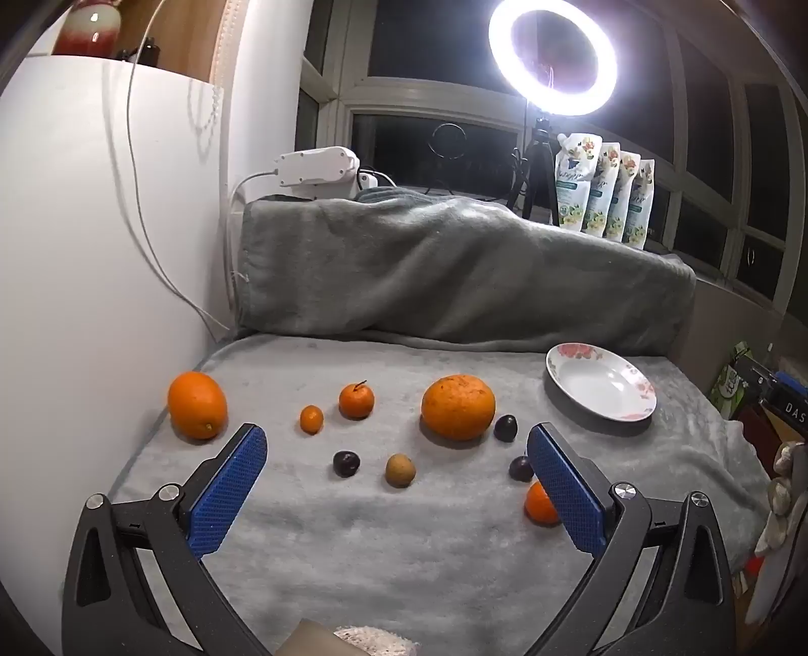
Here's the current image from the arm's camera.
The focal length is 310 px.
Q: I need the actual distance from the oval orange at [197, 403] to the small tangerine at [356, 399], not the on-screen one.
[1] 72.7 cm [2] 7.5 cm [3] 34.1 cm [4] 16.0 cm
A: 4
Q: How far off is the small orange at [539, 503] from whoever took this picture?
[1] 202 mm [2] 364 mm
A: 1
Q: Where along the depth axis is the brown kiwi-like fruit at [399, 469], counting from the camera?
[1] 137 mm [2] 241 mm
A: 2
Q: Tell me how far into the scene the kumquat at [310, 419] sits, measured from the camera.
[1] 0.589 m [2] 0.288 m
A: 2
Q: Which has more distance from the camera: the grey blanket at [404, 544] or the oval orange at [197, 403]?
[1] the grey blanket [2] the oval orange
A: 2
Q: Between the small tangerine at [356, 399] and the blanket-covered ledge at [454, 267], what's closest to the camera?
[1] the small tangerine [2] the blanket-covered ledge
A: 1
